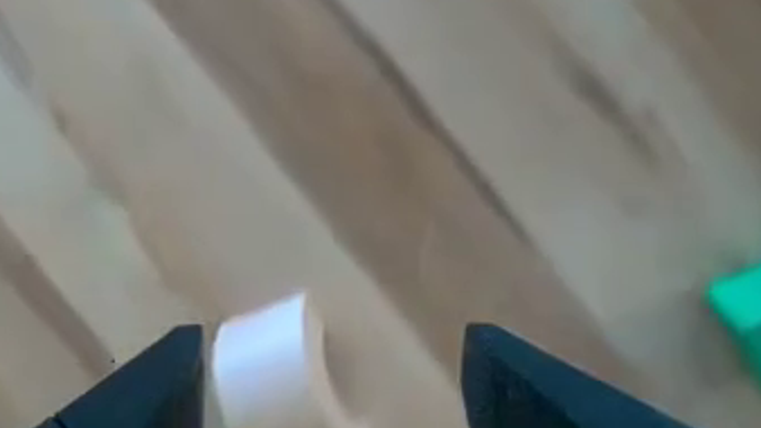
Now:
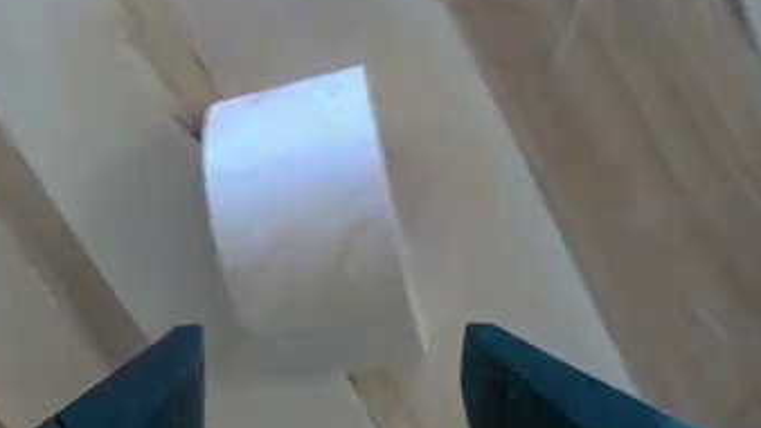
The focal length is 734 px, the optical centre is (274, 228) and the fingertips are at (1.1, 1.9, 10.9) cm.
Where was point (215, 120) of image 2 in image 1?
[219, 335]
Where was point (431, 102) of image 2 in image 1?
[351, 306]
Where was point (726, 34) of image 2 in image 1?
[522, 254]
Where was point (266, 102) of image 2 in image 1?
[251, 317]
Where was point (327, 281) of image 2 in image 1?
out of view
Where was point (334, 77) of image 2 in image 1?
[288, 299]
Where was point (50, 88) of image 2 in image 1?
[127, 318]
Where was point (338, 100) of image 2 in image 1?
[291, 312]
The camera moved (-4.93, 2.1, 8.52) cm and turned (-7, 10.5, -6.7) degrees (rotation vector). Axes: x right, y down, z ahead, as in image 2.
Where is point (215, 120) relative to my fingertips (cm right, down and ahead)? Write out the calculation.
Same point in image 1: (219, 335)
Lens distortion: small
Corrected for the turn = (219, 335) rotated by (7, -10.5, 6.7) degrees = (74, 231)
Parallax in x = 74 - 215 = -141 px
Pixels from centre = 74 - 274 = -200 px
Depth = (focal length × move right - pixels from centre × move ahead) / parallax = (734 × (-4.93) - (-200) × 8.52) / (-141) = (-3618.62 - (-1704)) / (-141) = -1914.62 / (-141) = 13.6 cm
Right of the camera = (x - centre x) × depth / focal length = (215 - 274) × 13.6 / 734 = -1.1 cm
Down from the camera = (y - centre y) × depth / focal length = (120 - 228) × 13.6 / 734 = -2.0 cm
From the fingertips = (right, down, depth) - fingertips = (-1.1, -2.0, 13.6) - (1.1, 1.9, 10.9) = (-2.2, -3.9, 2.7) cm
Between the fingers? no
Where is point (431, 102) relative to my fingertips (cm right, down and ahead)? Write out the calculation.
Same point in image 1: (351, 306)
Lens distortion: small
Corrected for the turn = (351, 306) rotated by (7, -10.5, 6.7) degrees = (212, 216)
Parallax in x = 212 - 431 = -219 px
Pixels from centre = 212 - 274 = -62 px
Depth = (focal length × move right - pixels from centre × move ahead) / parallax = (734 × (-4.93) - (-62) × 8.52) / (-219) = (-3618.62 - (-528.24)) / (-219) = -3090.38 / (-219) = 14.1 cm
Right of the camera = (x - centre x) × depth / focal length = (431 - 274) × 14.1 / 734 = 3.0 cm
Down from the camera = (y - centre y) × depth / focal length = (102 - 228) × 14.1 / 734 = -2.4 cm
From the fingertips = (right, down, depth) - fingertips = (3.0, -2.4, 14.1) - (1.1, 1.9, 10.9) = (1.9, -4.3, 3.2) cm
Between the fingers? no
